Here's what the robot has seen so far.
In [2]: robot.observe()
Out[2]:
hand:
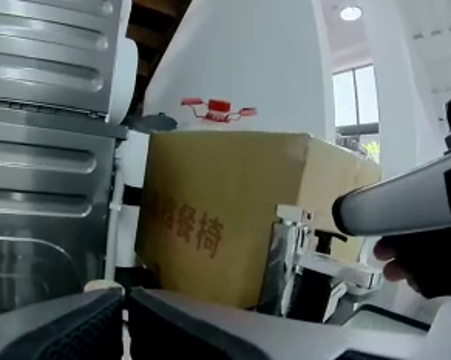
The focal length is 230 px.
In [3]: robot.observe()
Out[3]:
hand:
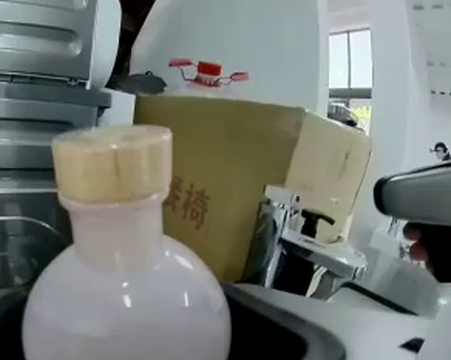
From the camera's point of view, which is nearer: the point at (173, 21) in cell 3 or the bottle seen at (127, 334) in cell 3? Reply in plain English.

Checking the point at (173, 21) in cell 3 against the bottle seen at (127, 334) in cell 3, the one with less depth is the bottle seen at (127, 334) in cell 3.

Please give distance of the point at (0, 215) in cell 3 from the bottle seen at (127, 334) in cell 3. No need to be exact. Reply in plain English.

The point at (0, 215) in cell 3 and the bottle seen at (127, 334) in cell 3 sit about 44 cm from each other.

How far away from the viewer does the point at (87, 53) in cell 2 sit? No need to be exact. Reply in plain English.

The point at (87, 53) in cell 2 is at a depth of 39 cm.

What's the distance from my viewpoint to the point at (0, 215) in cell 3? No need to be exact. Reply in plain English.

The estimated depth of the point at (0, 215) in cell 3 from the camera is 29 cm.

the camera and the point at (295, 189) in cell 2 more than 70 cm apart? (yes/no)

No

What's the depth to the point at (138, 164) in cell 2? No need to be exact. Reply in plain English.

Looking through the camera, the point at (138, 164) in cell 2 is about 108 cm away.

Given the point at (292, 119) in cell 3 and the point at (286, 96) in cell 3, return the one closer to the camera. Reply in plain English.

Between the point at (292, 119) in cell 3 and the point at (286, 96) in cell 3, the one more in the foreground is the point at (292, 119) in cell 3.

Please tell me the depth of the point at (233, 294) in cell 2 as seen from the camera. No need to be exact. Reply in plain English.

The distance between the lens and the point at (233, 294) in cell 2 is 45 cm.

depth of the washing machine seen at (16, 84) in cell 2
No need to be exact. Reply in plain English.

The distance between the lens and the washing machine seen at (16, 84) in cell 2 is 29 cm.

